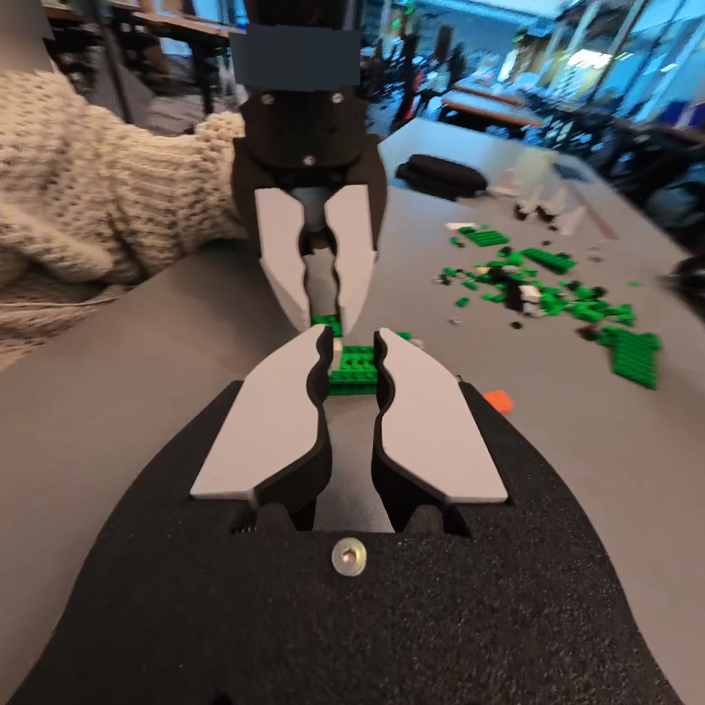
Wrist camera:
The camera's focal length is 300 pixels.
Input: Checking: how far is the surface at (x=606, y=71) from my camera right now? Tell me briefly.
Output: The estimated depth of the surface at (x=606, y=71) from the camera is 448.0 cm.
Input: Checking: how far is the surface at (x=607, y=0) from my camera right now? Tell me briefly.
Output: The estimated depth of the surface at (x=607, y=0) from the camera is 425.0 cm.
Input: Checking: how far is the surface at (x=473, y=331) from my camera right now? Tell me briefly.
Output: The estimated depth of the surface at (x=473, y=331) from the camera is 28.0 cm.
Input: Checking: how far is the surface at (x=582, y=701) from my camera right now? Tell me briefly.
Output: The estimated depth of the surface at (x=582, y=701) from the camera is 3.7 cm.
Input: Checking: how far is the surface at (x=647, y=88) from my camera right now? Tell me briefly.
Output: The estimated depth of the surface at (x=647, y=88) from the camera is 452.1 cm.
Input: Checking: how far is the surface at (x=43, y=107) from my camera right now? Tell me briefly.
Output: The estimated depth of the surface at (x=43, y=107) from the camera is 22.4 cm.
